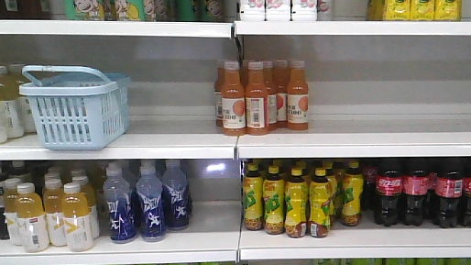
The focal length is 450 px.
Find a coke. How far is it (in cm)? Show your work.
Location: (389, 171)
Edge pixels: (375, 190), (401, 193)
Apparent span = sqrt((401 - 375)^2 + (193 - 190)^2) = 26 px
Actual span ≈ 7.7 cm
Distance = focal length * actual span / apparent span = 450 * 7.7 / 26 = 133.3 cm
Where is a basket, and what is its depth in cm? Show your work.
Location: (78, 105)
Edge pixels: (31, 107), (127, 109)
Apparent span = sqrt((127 - 31)^2 + (109 - 107)^2) = 96 px
Actual span ≈ 24.3 cm
Distance = focal length * actual span / apparent span = 450 * 24.3 / 96 = 113.9 cm
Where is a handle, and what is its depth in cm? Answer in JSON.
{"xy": [49, 69], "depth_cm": 102.8}
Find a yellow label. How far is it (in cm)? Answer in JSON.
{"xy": [253, 183], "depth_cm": 132.7}
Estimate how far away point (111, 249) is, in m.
1.261
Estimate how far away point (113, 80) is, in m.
1.257
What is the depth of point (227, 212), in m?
1.509
